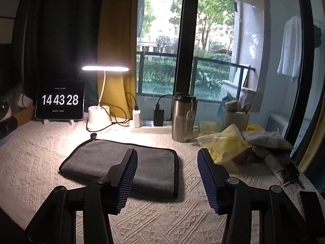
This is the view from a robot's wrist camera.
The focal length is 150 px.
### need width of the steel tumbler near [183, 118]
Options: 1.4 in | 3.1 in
3.1 in

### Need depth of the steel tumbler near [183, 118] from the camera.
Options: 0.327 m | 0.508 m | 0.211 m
0.508 m

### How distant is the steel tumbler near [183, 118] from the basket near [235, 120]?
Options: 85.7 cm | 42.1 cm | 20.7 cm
20.7 cm

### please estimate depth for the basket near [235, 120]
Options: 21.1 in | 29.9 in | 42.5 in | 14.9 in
21.1 in

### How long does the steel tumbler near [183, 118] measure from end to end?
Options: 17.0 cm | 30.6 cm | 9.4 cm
17.0 cm

